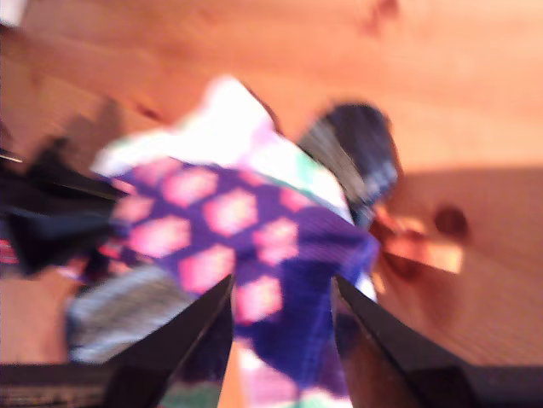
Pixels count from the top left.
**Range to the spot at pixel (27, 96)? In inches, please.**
Approx. 19.1 inches.

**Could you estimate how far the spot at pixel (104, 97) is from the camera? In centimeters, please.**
Approx. 37.7 centimeters.

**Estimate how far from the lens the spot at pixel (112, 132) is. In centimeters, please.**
Approx. 35.5 centimeters.

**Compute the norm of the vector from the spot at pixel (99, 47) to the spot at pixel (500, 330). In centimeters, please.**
Approx. 42.3 centimeters.

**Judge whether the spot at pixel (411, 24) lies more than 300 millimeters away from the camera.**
Nope.

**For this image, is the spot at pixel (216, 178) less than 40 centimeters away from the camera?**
Yep.

